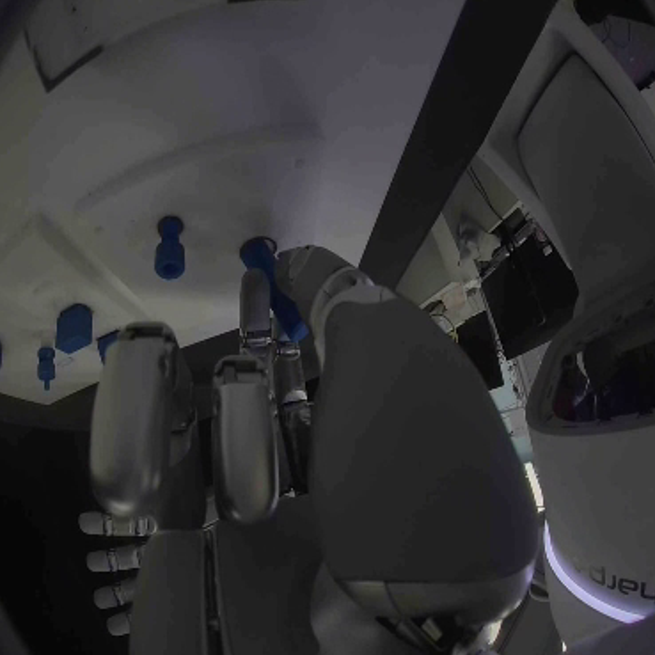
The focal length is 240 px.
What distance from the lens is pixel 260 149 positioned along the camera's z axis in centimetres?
8.5

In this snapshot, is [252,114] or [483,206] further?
[483,206]

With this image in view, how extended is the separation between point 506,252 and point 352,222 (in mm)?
1058

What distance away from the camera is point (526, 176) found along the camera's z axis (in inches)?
8.29

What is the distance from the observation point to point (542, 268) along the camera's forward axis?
71.5 centimetres

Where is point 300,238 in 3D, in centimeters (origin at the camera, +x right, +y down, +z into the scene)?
(-1.7, -4.4, 14.5)

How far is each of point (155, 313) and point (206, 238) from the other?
7.1cm

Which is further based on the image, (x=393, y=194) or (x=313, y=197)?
(x=393, y=194)

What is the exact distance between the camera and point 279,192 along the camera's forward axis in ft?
0.35

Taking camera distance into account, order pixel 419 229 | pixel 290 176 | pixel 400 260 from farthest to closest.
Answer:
pixel 400 260
pixel 419 229
pixel 290 176

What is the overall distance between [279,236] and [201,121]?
7.2 centimetres

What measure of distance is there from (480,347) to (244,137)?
136.0 centimetres

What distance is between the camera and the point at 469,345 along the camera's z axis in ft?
3.90

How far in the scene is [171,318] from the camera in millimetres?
157

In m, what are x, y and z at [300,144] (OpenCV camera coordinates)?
(-0.011, -0.062, 0.091)

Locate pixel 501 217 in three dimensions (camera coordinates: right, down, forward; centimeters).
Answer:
(67.7, -36.2, 76.0)

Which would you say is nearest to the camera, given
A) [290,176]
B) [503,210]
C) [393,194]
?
[290,176]

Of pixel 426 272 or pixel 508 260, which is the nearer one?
pixel 508 260

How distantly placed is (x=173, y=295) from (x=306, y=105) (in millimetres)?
119

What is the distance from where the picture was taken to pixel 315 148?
9.5cm

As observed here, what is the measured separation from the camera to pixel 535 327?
0.76m

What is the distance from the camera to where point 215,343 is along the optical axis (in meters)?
0.23

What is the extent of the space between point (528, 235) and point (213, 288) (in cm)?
111.2
